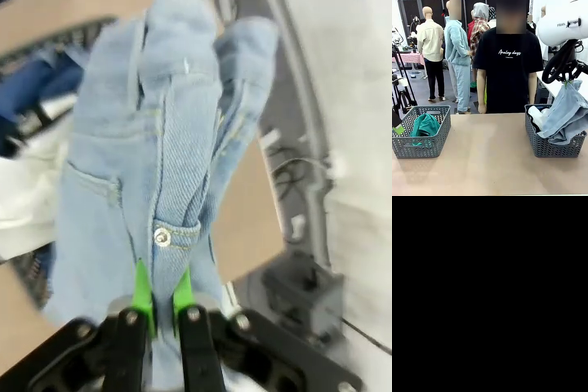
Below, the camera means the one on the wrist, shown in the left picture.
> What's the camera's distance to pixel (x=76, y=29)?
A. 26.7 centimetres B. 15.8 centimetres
A.
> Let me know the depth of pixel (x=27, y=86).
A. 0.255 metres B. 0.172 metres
A.
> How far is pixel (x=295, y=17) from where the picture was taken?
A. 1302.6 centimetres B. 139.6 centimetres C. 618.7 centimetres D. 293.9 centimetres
B.
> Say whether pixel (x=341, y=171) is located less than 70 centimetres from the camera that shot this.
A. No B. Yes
A.
